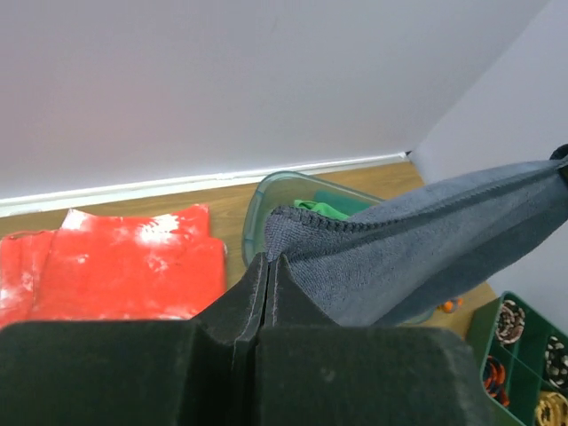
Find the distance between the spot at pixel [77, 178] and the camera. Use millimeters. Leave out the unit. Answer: 583
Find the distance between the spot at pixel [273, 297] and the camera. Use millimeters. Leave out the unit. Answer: 94
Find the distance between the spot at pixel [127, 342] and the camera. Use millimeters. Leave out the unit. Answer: 32
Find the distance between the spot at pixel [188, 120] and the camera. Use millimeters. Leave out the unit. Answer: 565
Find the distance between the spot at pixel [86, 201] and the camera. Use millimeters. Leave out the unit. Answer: 605
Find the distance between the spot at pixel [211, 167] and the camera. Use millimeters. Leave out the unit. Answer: 694
